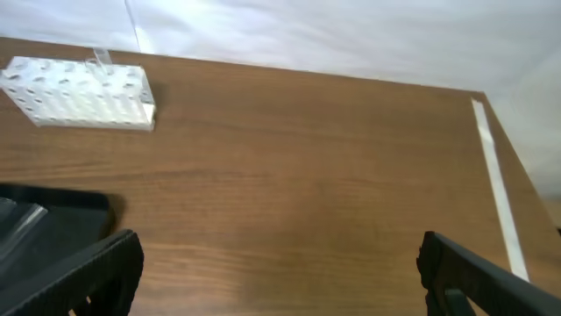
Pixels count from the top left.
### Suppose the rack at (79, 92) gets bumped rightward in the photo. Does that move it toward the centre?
yes

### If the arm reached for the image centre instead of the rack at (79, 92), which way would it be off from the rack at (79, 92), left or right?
right

